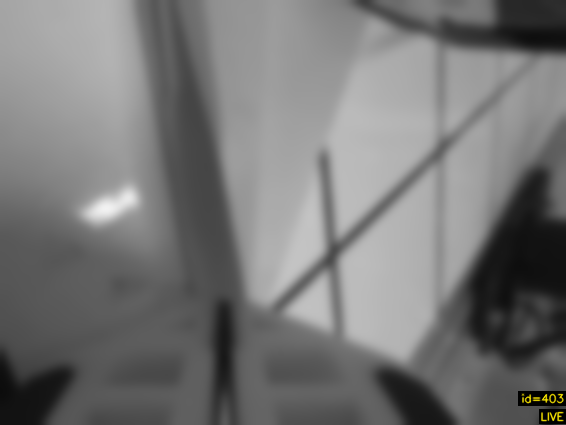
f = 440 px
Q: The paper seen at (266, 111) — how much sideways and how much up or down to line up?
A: 1.0 cm right, then 3.4 cm up.
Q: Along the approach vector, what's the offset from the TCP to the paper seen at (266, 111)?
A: About 3.5 cm.
